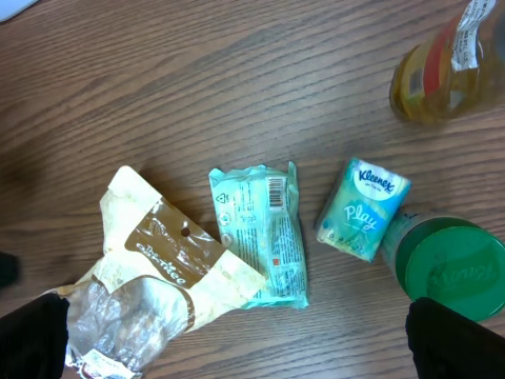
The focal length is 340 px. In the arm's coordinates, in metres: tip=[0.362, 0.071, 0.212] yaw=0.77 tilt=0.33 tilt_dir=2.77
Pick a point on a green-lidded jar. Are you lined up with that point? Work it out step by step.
Green-lidded jar: at (450, 262)
Where the gripper would land: (279, 200)
Offset right in the image ≈ 0.111 m
Offset up in the image ≈ -0.026 m
Image right, in the arm's axes = (cos(yaw), sin(yaw)) = (cos(0.77), sin(0.77)) = (0.718, 0.696)
Image up, in the arm's axes = (-sin(yaw), cos(yaw)) = (-0.696, 0.718)
Move = offset right × image right + offset up × image up = 0.111 × (0.718, 0.696) + (-0.026) × (-0.696, 0.718) = (0.098, 0.059) m
New position = tip + move = (0.362, 0.071) + (0.098, 0.059) = (0.460, 0.130) m
Distance to move = √(0.098² + 0.059²) = 0.114 m
Lined up (within 0.02 m)? 0.114 ≥ 0.02, so no
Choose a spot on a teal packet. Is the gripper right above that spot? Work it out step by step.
Teal packet: at (256, 194)
Where the gripper would land: (279, 200)
Offset right in the image ≈ -0.021 m
Offset up in the image ≈ 0.005 m
Image right, in the arm's axes = (cos(yaw), sin(yaw)) = (cos(0.77), sin(0.77)) = (0.718, 0.696)
Image up, in the arm's axes = (-sin(yaw), cos(yaw)) = (-0.696, 0.718)
Move = offset right × image right + offset up × image up = -0.021 × (0.718, 0.696) + 0.005 × (-0.696, 0.718) = (-0.019, -0.011) m
New position = tip + move = (0.362, 0.071) + (-0.019, -0.011) = (0.343, 0.060) m
Distance to move = √((-0.019)² + (-0.011)²) = 0.022 m
Lined up (within 0.02 m)? 0.022 ≥ 0.02, so no
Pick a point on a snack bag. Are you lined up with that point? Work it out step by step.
Snack bag: at (167, 280)
Where the gripper would land: (279, 200)
Offset right in the image ≈ -0.097 m
Offset up in the image ≈ -0.074 m
Image right, in the arm's axes = (cos(yaw), sin(yaw)) = (cos(0.77), sin(0.77)) = (0.718, 0.696)
Image up, in the arm's axes = (-sin(yaw), cos(yaw)) = (-0.696, 0.718)
Move = offset right × image right + offset up × image up = -0.097 × (0.718, 0.696) + (-0.074) × (-0.696, 0.718) = (-0.018, -0.121) m
New position = tip + move = (0.362, 0.071) + (-0.018, -0.121) = (0.344, -0.050) m
Distance to move = √((-0.018)² + (-0.121)²) = 0.122 m
Lined up (within 0.02 m)? 0.122 ≥ 0.02, so no
